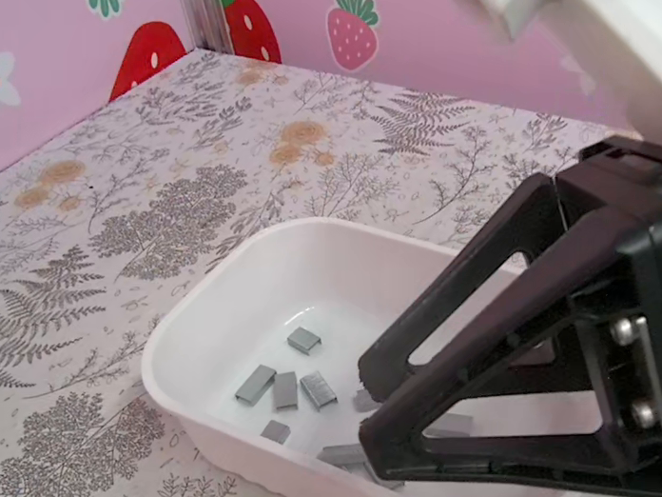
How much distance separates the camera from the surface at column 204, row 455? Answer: 37.3 cm.
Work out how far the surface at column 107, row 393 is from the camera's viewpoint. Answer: 43.8 cm.
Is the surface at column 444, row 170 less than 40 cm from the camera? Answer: No.
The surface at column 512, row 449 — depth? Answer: 14.9 cm.
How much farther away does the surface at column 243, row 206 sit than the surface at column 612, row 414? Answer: 44.8 cm.
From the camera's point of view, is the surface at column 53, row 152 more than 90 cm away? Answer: No.
